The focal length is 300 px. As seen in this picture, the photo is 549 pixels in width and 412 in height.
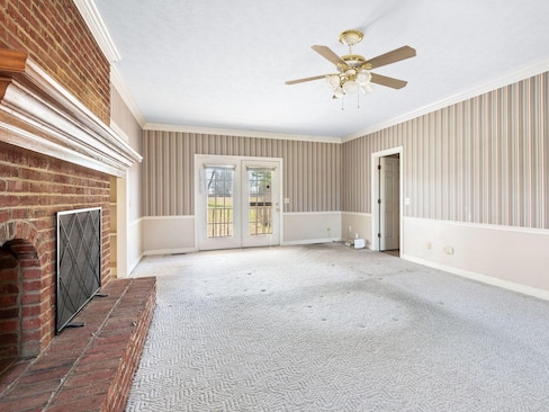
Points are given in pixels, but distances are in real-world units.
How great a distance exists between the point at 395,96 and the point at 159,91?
3318mm

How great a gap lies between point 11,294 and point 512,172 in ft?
15.4

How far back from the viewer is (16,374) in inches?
60.4

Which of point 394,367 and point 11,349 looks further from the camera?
point 394,367

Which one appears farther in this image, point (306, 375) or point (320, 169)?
point (320, 169)

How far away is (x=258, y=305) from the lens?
10.6ft

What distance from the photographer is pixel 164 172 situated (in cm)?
617

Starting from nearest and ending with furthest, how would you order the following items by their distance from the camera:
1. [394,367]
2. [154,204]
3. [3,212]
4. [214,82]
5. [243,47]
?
[3,212] → [394,367] → [243,47] → [214,82] → [154,204]

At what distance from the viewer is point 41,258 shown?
1.72 metres

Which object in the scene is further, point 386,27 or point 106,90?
point 106,90

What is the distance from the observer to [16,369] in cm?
157

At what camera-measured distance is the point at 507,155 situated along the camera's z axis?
11.6 feet

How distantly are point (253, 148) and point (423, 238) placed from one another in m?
3.90

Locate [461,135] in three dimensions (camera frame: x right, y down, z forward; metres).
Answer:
(2.71, -1.02, 4.13)

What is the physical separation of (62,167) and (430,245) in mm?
4757

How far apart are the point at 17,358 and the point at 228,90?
350cm

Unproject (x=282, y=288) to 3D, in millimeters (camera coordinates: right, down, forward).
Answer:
(127, 1020, 3787)

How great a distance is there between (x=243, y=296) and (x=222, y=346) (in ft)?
3.77

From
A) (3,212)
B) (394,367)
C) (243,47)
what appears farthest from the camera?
(243,47)

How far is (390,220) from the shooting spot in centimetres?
628

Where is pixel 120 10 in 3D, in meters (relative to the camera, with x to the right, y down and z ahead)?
(-1.19, -1.54, 2.49)

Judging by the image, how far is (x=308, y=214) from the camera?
7144mm

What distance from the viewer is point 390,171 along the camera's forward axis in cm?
619
